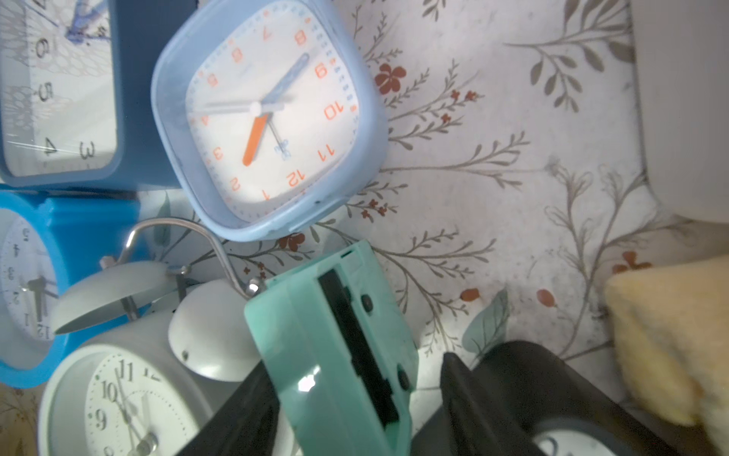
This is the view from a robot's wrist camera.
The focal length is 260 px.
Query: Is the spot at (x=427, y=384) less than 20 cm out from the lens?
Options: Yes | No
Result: Yes
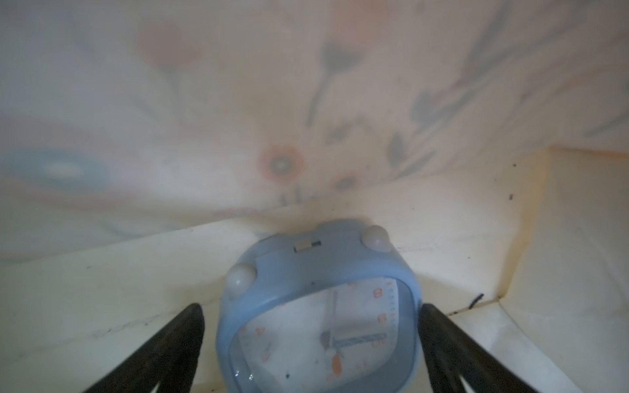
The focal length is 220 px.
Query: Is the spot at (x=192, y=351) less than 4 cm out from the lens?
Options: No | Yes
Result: No
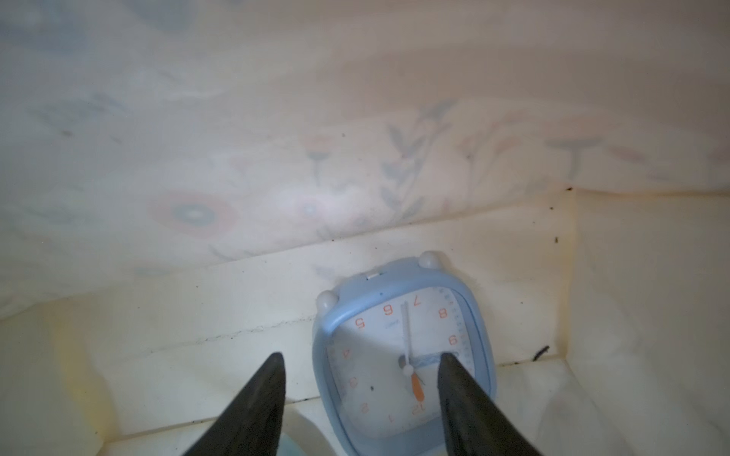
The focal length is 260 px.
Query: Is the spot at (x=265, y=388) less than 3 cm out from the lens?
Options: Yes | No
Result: No
